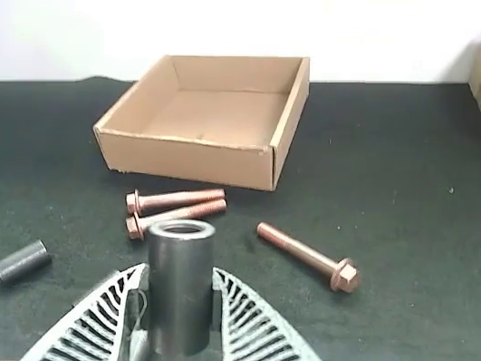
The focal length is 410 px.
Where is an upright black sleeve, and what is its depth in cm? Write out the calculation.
Location: (180, 286)
Edge pixels: (180, 219), (180, 355)
Apparent size = 355 - 219 = 136 px
True size: about 4.1 cm
Distance = focal length * true size / apparent size = 410 * 4.1 / 136 = 12.4 cm
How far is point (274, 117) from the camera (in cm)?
39.9
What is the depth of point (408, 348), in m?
0.214
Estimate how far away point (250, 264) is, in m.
0.268
